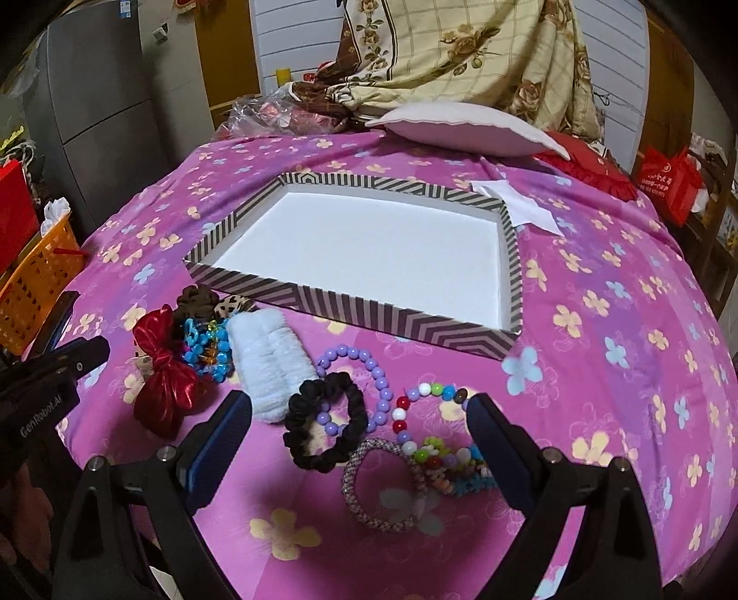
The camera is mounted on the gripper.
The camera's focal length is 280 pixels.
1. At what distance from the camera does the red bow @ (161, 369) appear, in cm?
18.3cm
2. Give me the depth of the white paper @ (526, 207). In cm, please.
33.8cm
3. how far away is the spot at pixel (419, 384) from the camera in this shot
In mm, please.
204mm
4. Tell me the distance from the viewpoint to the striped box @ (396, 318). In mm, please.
210mm
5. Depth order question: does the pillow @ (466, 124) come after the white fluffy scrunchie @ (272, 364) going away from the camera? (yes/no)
Yes
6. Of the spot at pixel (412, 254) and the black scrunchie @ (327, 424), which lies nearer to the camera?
The black scrunchie @ (327, 424)
